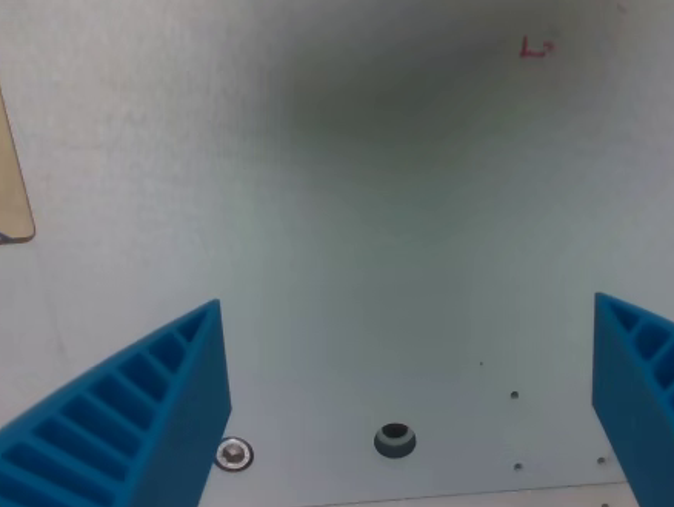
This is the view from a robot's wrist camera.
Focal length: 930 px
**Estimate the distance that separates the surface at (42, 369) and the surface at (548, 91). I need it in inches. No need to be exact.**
roughly 7 inches

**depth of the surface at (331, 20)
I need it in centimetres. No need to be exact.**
roughly 27 centimetres

